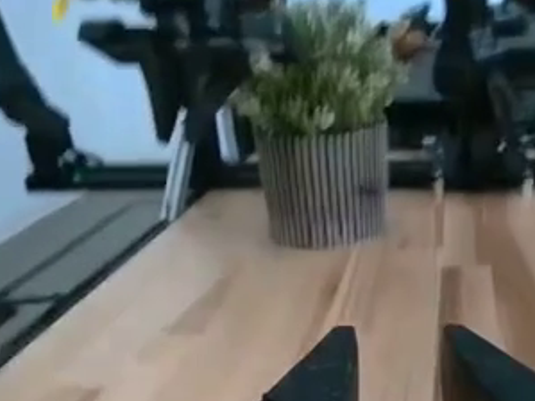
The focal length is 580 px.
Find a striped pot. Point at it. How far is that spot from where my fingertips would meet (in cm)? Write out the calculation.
Where the fingertips would meet: pixel (405, 350), depth: about 10.9 cm
Striped pot: pixel (324, 174), depth: about 55.2 cm
Ahead = object depth - fingertip depth = 55.2 - 10.9 = 44.3 cm
Right of the fingertips: about -3.4 cm
Down from the fingertips: about -9.1 cm
Distance = sqrt(ahead^2 + right^2 + down^2) = sqrt(44.3^2 + (-3.4)^2 + (-9.1)^2) = 45.4 cm
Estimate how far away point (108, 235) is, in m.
0.642
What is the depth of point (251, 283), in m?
0.527
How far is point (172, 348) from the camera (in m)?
0.435
